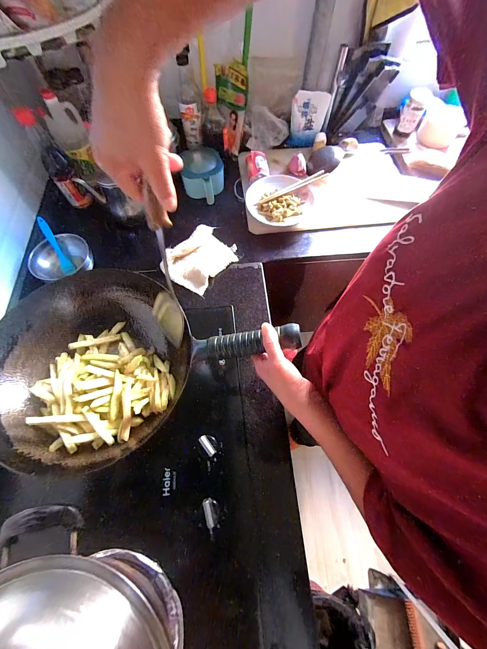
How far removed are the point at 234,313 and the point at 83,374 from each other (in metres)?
0.328

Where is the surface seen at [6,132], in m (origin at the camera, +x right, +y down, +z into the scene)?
(-0.537, -0.435, 0.577)

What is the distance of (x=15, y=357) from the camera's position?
1.434 feet

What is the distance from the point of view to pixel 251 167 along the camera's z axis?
2.531 ft

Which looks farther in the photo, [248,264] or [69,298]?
[248,264]

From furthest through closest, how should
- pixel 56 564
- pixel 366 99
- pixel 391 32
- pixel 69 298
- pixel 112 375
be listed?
pixel 366 99
pixel 391 32
pixel 69 298
pixel 112 375
pixel 56 564

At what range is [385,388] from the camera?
7.92 inches

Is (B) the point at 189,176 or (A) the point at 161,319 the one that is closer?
(A) the point at 161,319

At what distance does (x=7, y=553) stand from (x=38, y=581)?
0.168 ft

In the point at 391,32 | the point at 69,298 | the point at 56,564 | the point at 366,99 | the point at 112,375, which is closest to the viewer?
the point at 56,564

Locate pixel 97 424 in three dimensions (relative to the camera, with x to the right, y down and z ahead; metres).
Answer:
(-0.228, 0.156, 0.397)

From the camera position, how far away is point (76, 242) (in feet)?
2.103

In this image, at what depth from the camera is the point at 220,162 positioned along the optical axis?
0.750 m

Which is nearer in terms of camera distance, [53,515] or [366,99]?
[53,515]

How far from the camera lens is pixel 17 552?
0.983 feet

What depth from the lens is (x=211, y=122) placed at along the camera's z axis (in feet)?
2.442

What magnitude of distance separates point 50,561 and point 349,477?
0.361 m

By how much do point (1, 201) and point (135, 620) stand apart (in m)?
0.864

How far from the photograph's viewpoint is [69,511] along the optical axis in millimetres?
318

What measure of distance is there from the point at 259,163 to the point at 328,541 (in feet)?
5.031

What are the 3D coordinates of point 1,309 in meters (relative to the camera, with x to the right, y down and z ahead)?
(-0.656, -0.040, 0.691)

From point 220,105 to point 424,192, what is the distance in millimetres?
680

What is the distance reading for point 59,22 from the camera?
21.35 inches
